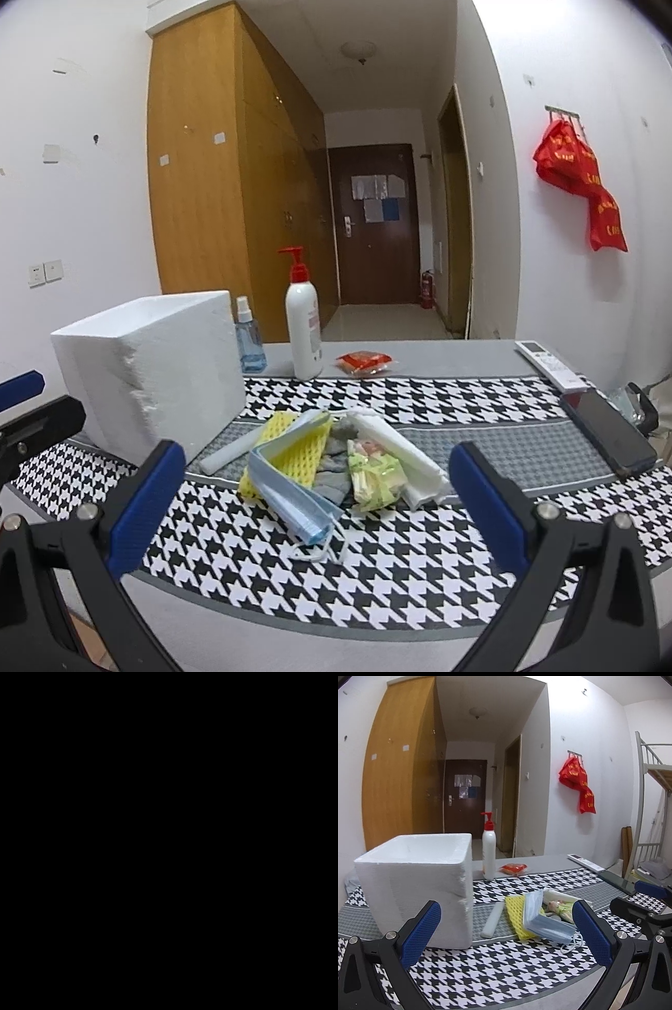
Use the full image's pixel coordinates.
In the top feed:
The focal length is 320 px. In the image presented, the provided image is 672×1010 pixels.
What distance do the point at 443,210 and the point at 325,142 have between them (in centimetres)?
177.2

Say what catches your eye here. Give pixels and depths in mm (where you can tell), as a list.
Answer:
- pump bottle (304, 326): 454 mm
- white foam stick (233, 453): 307 mm
- phone (608, 432)
- open white foam box (156, 373): 257 mm
- white foam sheet (417, 473): 238 mm
- grey cloth (337, 471): 273 mm

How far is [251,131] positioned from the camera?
4.641 ft

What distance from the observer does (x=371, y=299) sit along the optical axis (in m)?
4.02

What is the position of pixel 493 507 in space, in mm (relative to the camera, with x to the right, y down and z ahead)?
(46, 48, 73)

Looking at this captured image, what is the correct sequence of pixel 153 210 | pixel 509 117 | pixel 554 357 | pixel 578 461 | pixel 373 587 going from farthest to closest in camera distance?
pixel 153 210
pixel 509 117
pixel 554 357
pixel 578 461
pixel 373 587

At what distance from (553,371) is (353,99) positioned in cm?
377.0

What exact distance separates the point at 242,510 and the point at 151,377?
0.476ft

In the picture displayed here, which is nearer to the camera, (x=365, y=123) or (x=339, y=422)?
(x=339, y=422)

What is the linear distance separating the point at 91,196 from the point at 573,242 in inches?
86.18

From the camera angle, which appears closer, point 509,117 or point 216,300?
point 216,300

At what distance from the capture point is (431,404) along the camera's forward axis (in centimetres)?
39.0

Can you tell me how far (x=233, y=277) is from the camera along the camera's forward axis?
1530mm

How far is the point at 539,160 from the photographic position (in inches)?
37.32

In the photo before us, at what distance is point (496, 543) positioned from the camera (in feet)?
0.22

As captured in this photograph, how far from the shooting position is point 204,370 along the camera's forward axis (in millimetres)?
327

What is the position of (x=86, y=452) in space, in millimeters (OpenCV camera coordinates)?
(-326, 150, 300)

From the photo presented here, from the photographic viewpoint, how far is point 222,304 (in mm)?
356
